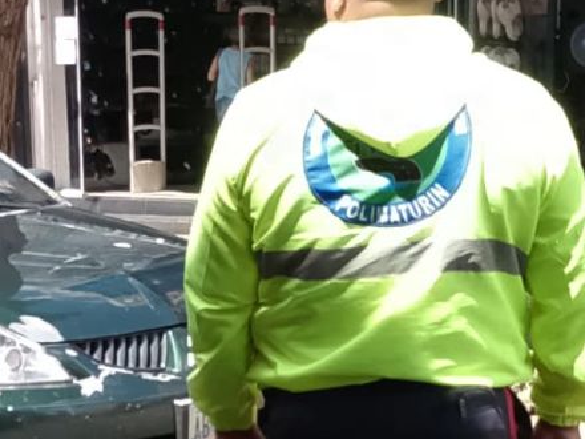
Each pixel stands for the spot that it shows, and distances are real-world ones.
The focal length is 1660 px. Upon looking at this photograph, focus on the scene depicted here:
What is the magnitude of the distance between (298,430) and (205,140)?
17.4 m

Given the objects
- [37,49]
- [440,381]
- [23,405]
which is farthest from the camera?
[37,49]

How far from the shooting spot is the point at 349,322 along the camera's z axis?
2708 mm

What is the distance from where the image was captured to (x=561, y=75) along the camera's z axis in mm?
17465

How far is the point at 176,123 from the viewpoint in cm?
1977

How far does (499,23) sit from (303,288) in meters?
14.7

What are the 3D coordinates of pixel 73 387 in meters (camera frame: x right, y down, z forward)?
(-0.69, 0.53, 5.19)

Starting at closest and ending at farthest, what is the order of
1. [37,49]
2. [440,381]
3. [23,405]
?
[440,381]
[23,405]
[37,49]

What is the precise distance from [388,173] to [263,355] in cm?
39

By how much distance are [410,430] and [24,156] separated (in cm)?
1716

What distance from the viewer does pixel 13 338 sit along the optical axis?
521 centimetres

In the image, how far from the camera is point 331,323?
8.93 feet

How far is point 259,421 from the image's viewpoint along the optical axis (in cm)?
294

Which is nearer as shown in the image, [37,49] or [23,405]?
[23,405]

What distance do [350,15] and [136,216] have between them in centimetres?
1536

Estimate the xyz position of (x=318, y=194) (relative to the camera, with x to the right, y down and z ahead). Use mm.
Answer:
(41, -40, 2709)

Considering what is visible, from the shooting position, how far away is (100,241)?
20.1 ft

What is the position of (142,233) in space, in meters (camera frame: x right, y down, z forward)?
(-0.57, 0.05, 6.40)

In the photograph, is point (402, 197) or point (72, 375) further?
point (72, 375)

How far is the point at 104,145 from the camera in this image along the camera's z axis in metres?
19.3

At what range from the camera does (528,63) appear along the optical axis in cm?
1746

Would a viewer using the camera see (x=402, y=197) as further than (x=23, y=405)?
No

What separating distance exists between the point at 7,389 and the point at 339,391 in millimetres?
2604
